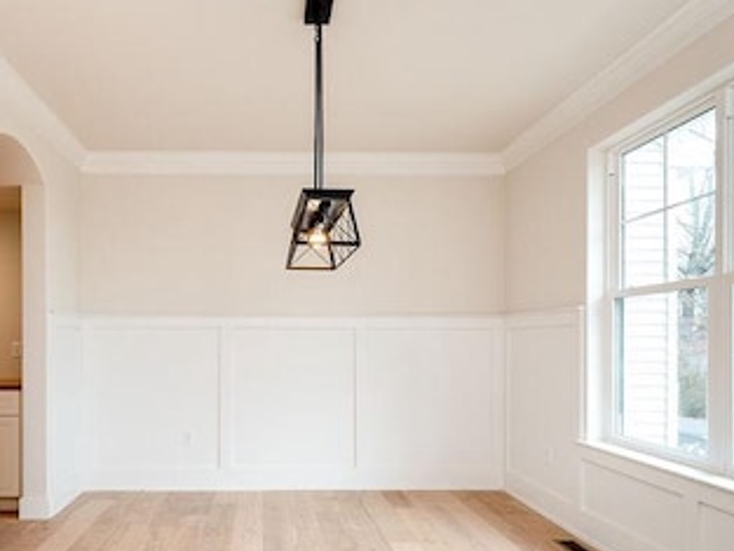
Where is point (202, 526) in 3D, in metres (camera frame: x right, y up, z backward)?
(-1.06, -1.61, -3.80)

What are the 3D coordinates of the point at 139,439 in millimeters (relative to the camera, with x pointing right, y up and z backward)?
(-1820, -1305, -4713)

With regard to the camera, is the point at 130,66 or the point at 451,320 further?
the point at 451,320

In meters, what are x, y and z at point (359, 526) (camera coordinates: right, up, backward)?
(-0.06, -1.62, -3.96)

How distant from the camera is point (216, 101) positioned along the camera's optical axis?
394 centimetres

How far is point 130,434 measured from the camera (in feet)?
15.4

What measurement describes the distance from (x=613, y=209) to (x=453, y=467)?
229 cm

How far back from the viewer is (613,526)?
3.64 meters

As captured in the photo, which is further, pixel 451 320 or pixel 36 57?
pixel 451 320

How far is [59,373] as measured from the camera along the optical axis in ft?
13.6

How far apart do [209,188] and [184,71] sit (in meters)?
1.65

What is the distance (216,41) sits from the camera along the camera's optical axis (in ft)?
10.4

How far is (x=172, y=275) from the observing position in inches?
194

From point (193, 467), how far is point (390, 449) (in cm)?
159

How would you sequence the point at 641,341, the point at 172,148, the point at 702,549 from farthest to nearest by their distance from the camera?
the point at 172,148 → the point at 641,341 → the point at 702,549

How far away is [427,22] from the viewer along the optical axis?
10.4 feet

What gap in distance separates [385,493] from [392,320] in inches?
54.1

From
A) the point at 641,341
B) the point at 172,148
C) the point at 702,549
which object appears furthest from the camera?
the point at 172,148

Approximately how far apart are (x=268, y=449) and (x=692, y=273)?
3.09m

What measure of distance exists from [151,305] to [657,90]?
11.8 feet

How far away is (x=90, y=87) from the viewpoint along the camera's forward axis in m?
3.62

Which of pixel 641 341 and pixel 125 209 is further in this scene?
pixel 125 209

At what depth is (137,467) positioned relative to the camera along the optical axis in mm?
4666
